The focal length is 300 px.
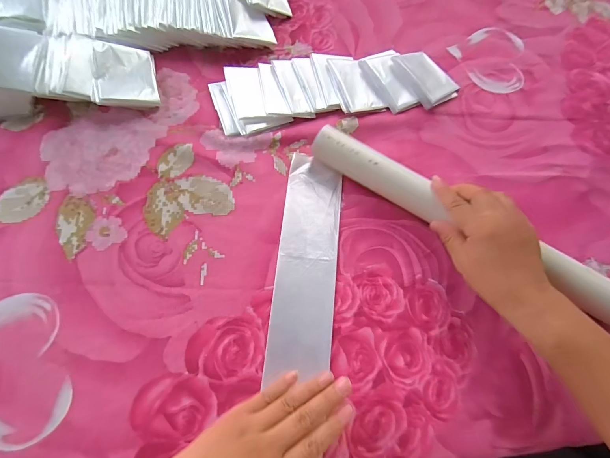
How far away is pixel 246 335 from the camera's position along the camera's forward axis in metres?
0.296

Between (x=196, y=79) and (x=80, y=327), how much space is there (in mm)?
317

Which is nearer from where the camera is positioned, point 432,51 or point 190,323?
point 190,323

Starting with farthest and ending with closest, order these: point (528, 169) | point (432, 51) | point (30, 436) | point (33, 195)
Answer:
point (432, 51)
point (528, 169)
point (33, 195)
point (30, 436)

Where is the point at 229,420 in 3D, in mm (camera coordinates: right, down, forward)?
(-61, 154, 246)

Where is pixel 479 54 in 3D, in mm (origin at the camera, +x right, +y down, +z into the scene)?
(254, -255, 444)

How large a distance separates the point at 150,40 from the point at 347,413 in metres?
0.476

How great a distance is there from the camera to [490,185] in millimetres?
370

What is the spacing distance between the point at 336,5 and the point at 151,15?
26.6 centimetres

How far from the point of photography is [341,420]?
243 millimetres

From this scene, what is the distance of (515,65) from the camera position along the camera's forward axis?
43.8 cm

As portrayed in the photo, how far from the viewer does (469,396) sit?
0.287m

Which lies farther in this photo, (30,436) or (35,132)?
(35,132)

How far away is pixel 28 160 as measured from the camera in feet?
1.133

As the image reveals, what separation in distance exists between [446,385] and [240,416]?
0.191 meters

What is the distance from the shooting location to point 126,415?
0.885ft

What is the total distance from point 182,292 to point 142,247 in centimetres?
6.7

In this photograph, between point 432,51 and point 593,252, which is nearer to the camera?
point 593,252

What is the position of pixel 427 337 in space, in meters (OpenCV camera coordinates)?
(0.121, 0.108, 0.302)

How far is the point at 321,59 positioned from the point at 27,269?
41.5 centimetres

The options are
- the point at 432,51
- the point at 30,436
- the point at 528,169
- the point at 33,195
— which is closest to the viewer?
the point at 30,436

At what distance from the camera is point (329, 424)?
0.240m

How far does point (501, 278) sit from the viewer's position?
0.884 feet
